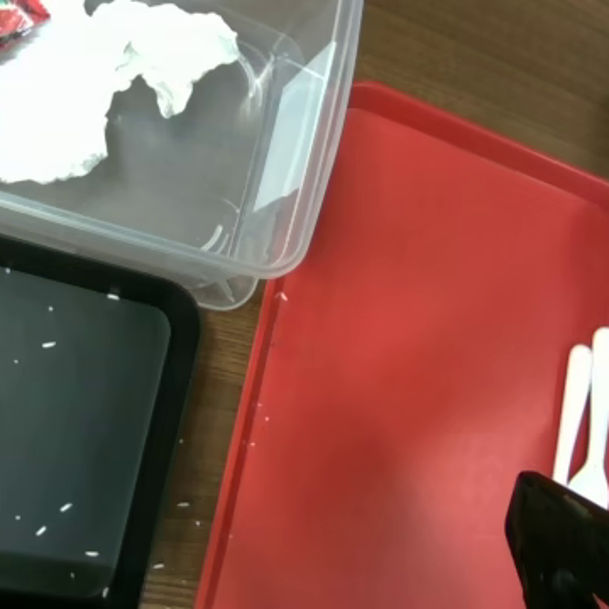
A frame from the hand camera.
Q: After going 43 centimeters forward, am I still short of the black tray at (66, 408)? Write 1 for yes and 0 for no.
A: 0
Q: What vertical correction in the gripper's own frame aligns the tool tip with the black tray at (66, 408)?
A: 11.2 centimeters down
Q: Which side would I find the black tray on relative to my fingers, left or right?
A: left
